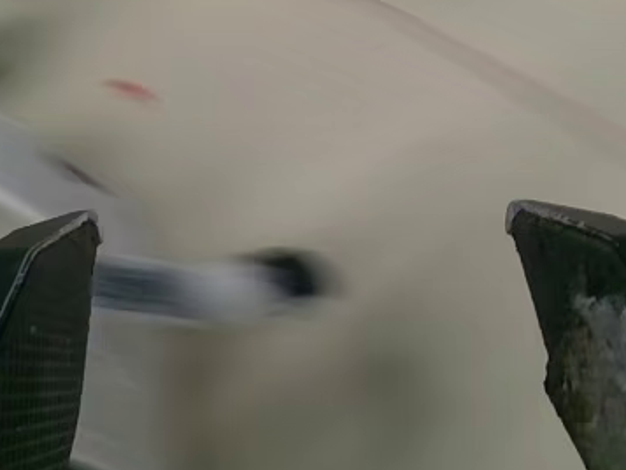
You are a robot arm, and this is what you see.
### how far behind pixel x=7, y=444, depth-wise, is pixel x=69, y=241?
About 2.3 centimetres.

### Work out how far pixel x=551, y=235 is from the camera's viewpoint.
About 9.3 centimetres.

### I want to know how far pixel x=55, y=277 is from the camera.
About 8.1 centimetres.

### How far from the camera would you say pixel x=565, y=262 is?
About 8.9 centimetres.

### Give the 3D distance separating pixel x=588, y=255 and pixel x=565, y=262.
About 0.6 centimetres.

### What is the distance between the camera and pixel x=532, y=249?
About 10.0 centimetres.

